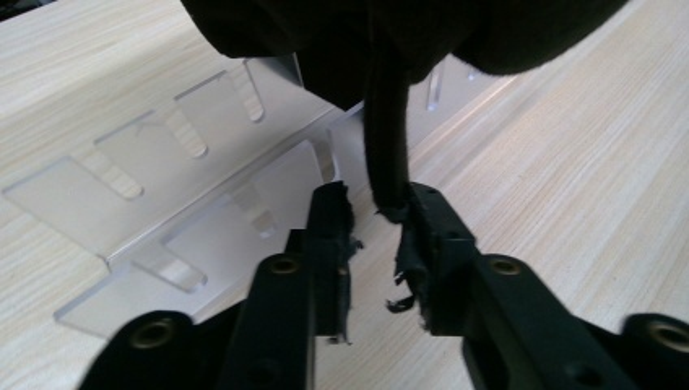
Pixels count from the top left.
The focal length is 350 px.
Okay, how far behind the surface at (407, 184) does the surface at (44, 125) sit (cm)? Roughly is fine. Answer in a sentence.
How much farther the surface at (44, 125) is than the surface at (407, 184) from the camera: 16 cm.
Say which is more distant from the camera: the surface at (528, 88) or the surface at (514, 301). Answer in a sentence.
Of the surface at (528, 88) and the surface at (514, 301), the one farther from the camera is the surface at (528, 88).
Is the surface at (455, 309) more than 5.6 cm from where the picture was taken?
yes
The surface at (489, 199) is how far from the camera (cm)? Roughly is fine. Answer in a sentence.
Measured from the camera, the surface at (489, 199) is 21 cm away.
